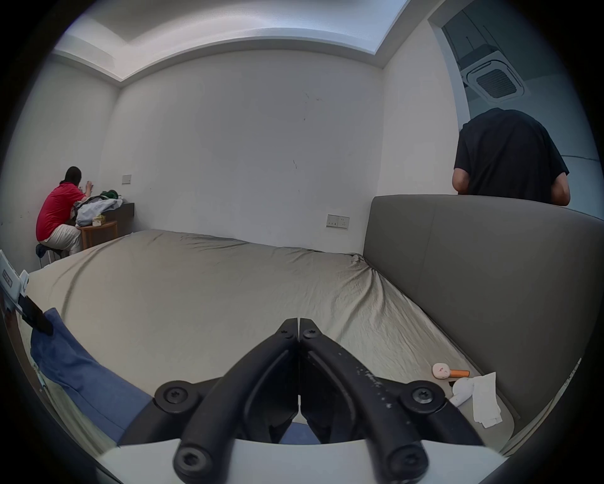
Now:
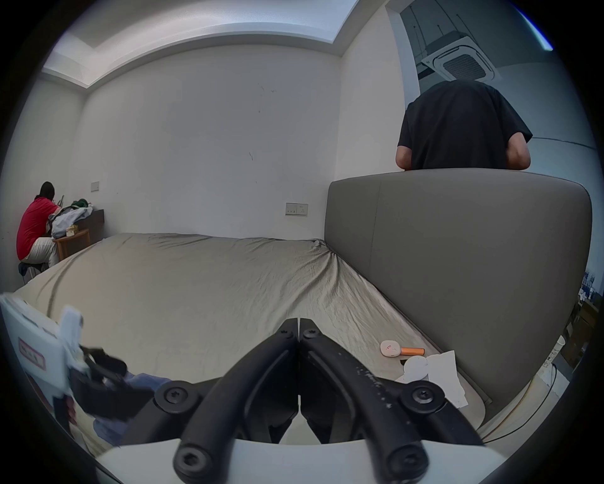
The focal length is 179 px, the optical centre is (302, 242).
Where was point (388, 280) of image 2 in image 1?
[436, 303]
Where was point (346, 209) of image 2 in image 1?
[393, 226]
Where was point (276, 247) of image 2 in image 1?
[317, 260]
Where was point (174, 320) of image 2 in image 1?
[219, 334]
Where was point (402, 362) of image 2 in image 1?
[451, 384]
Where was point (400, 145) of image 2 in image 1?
[457, 167]
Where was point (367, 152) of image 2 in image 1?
[416, 170]
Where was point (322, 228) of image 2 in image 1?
[362, 243]
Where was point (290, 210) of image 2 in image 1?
[332, 222]
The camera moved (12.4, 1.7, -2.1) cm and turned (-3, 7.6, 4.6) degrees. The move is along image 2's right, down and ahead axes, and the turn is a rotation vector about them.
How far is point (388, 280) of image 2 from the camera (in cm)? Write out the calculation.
Match in image 1: (436, 303)
Lens distortion: too large to triangulate
Depth ≈ 63.1 cm
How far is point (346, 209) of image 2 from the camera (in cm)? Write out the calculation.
Match in image 1: (393, 226)
Lens distortion: too large to triangulate
Depth ≈ 102.1 cm
